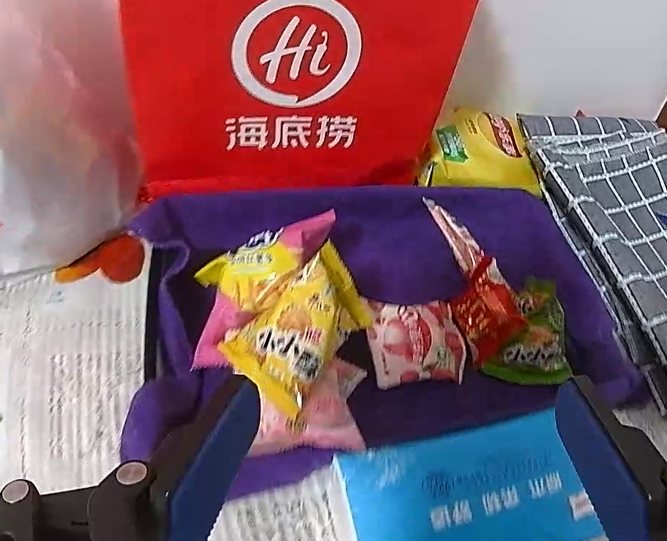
What's nearer the camera in this picture, the pink-and-white packet seen at (417, 346) or the blue tissue pack seen at (474, 514)? The blue tissue pack.
Say how far the red paper bag seen at (300, 48) is from the blue tissue pack seen at (474, 514). Roughly is fine. 286mm.
Camera-to-red paper bag seen at (300, 48) range? Roughly is fine. 261mm.
The spot at pixel (365, 534) vs the green packet seen at (531, 340), which is nearer the lens? The spot at pixel (365, 534).
Pick the farther one: the purple tray seen at (387, 222) or the yellow snack packet seen at (293, 332). The purple tray.
Given the spot at pixel (529, 458) and the red packet seen at (484, 309), return the one farther from the camera. The red packet seen at (484, 309).
